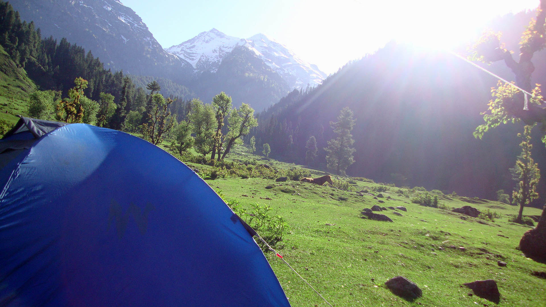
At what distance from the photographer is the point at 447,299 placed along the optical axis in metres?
5.07

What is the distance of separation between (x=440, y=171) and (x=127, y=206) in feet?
321

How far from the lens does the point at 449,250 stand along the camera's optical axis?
28.0ft

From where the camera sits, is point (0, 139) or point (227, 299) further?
point (0, 139)

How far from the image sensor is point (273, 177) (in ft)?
91.8

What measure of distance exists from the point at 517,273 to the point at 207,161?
29.1 meters

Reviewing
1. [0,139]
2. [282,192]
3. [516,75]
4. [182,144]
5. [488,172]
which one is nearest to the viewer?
[0,139]

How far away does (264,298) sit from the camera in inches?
131

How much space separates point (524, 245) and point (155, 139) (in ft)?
120

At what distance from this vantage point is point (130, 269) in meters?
3.18

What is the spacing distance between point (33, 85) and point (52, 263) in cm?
10669

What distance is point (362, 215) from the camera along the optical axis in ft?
44.0

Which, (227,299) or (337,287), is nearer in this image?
(227,299)

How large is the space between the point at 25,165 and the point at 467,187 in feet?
313

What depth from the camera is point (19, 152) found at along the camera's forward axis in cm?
394

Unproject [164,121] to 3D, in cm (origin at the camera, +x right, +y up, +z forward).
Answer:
(-1495, 440, 2988)

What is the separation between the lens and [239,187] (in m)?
18.6

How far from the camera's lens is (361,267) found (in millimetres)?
6316

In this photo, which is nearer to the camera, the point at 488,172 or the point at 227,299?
the point at 227,299

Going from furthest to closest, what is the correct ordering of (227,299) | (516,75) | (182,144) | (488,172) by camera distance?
(488,172) → (182,144) → (516,75) → (227,299)

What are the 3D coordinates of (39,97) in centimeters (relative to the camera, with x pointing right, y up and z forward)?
(-3718, 895, 3462)

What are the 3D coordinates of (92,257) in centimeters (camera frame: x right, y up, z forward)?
(-261, -150, 313)

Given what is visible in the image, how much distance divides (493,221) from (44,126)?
27680 mm
